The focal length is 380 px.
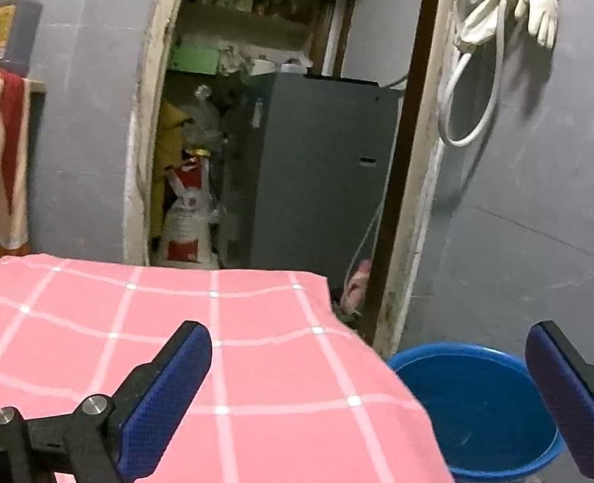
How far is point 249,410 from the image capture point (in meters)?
0.27

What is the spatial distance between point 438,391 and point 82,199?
77.3 centimetres

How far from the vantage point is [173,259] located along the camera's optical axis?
1.71 m

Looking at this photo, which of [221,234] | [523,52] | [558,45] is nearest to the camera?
[558,45]

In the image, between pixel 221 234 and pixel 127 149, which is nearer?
pixel 127 149

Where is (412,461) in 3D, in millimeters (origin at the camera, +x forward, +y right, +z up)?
(238, 79, -168)

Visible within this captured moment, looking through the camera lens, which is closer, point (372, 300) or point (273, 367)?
point (273, 367)

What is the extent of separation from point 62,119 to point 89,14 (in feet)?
0.71

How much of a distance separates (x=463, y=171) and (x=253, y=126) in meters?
0.71

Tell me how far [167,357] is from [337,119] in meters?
1.21

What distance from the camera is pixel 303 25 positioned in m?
1.88

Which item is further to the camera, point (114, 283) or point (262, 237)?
point (262, 237)

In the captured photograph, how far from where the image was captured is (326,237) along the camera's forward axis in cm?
134.4

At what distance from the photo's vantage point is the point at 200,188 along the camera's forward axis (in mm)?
1679

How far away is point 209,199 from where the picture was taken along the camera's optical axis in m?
1.72

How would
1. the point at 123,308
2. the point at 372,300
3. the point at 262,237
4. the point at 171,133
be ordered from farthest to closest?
the point at 171,133 > the point at 262,237 > the point at 372,300 > the point at 123,308

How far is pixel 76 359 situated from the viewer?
0.928 feet

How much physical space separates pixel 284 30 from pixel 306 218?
1.25 meters

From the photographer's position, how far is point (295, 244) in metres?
1.31

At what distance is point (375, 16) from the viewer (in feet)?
4.93

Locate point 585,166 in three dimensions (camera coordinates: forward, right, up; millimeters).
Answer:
(599, 593, 152)

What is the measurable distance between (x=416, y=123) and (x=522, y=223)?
393 millimetres

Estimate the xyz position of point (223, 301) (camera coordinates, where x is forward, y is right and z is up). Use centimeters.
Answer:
(44.3, -9.0, -7.2)
